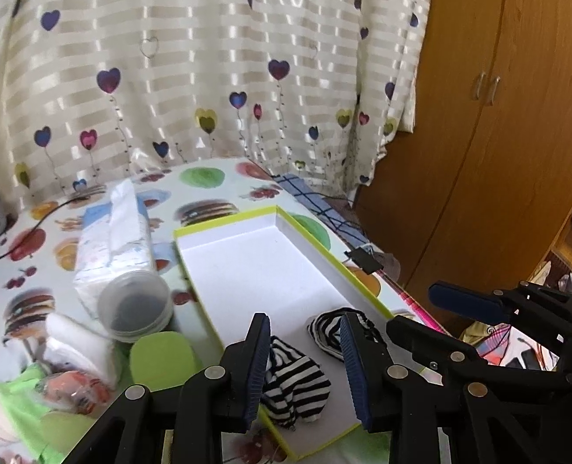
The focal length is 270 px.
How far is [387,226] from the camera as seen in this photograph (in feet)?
3.548

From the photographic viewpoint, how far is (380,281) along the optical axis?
32.9 cm

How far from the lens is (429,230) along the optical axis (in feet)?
3.004

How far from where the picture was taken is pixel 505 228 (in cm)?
64.6

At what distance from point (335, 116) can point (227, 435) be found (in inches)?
36.12

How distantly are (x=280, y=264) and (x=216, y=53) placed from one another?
544 mm

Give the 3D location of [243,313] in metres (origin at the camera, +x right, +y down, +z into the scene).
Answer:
(-0.045, 0.083, 0.266)

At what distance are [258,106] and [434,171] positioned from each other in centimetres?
63.2

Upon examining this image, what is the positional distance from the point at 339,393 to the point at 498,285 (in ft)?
2.746

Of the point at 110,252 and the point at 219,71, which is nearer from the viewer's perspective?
the point at 110,252

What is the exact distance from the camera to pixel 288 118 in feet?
2.584

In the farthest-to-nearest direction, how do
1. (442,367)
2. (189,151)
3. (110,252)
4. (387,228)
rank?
(387,228) → (189,151) → (110,252) → (442,367)

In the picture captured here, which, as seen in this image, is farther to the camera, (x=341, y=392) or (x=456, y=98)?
(x=456, y=98)

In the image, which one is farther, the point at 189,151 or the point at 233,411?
the point at 189,151

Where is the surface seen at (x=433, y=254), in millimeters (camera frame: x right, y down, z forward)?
(560, 79, 918)

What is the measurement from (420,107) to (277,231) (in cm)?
79.0

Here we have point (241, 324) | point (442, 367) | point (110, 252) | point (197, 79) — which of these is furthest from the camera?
point (197, 79)

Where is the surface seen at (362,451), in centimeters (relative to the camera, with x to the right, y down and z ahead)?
(6.0, 17.7, 15.9)

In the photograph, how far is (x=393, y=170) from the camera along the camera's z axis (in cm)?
98.3

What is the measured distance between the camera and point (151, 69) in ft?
1.582

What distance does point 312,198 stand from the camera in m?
0.818

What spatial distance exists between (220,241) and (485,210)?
31.97 inches

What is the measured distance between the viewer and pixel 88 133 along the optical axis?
0.477 metres
